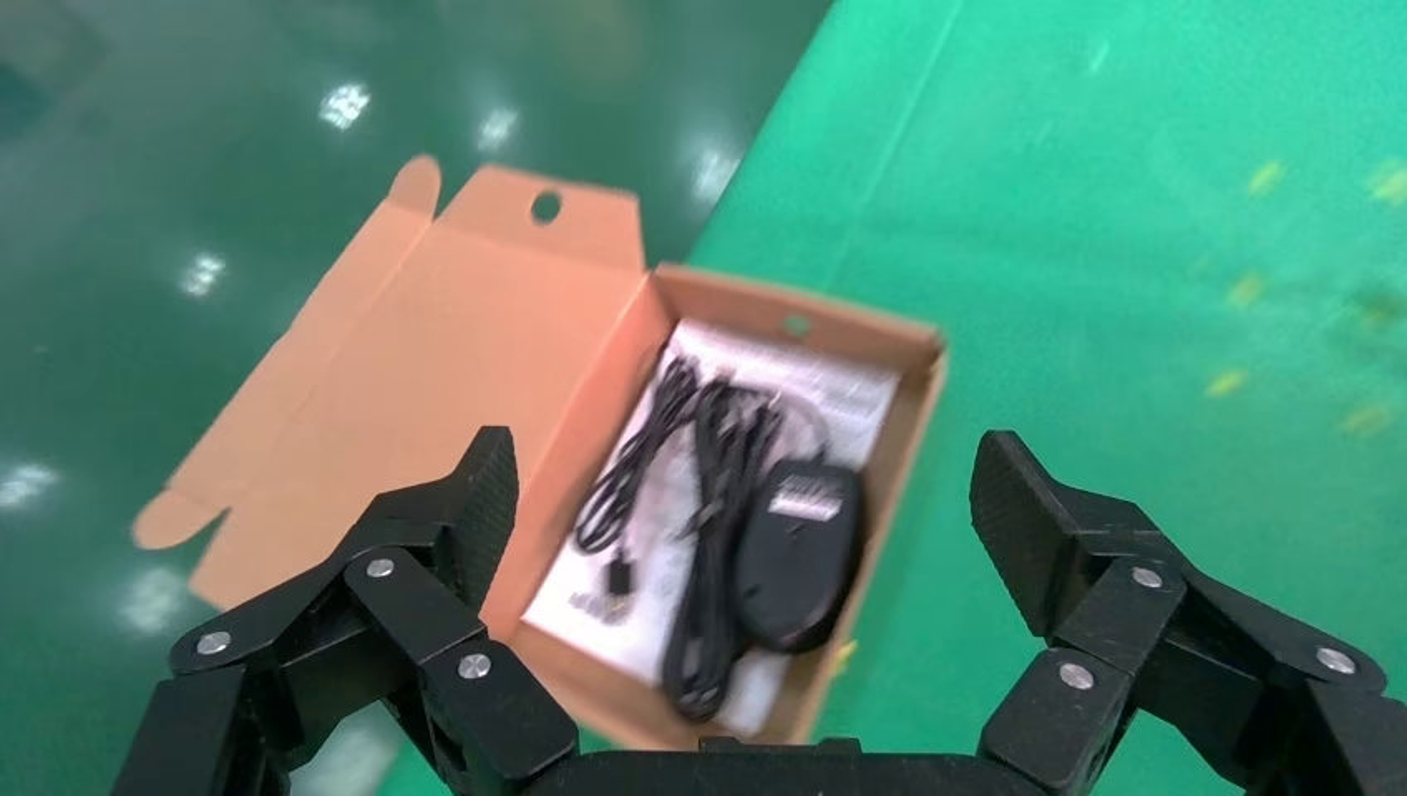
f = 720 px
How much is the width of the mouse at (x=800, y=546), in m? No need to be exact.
0.06 m
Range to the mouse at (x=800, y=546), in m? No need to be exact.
0.36 m
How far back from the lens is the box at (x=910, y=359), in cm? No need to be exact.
40 cm
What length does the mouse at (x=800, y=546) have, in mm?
100 mm
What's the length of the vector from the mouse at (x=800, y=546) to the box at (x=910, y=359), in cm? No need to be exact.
12 cm
